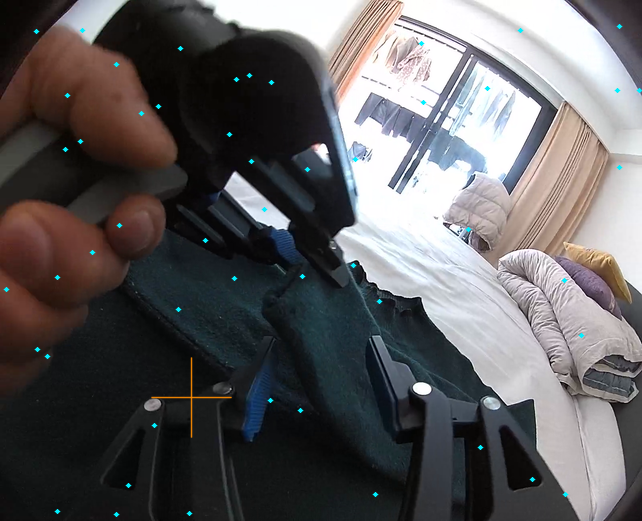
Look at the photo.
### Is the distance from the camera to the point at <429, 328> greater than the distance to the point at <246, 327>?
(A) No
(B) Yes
(B) Yes

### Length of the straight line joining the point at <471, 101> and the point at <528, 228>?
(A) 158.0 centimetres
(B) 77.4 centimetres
(A) 158.0 centimetres

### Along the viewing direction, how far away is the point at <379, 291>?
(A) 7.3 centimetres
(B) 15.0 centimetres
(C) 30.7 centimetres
(C) 30.7 centimetres

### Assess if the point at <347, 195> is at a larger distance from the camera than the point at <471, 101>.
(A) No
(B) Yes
(A) No

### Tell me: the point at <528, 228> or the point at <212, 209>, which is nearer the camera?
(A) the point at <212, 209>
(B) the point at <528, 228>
(A) the point at <212, 209>

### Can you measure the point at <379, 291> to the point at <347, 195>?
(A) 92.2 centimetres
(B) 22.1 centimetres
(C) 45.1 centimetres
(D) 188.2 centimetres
(B) 22.1 centimetres

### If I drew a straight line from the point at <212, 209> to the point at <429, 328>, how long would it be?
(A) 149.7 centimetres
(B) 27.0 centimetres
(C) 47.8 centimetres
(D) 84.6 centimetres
(B) 27.0 centimetres

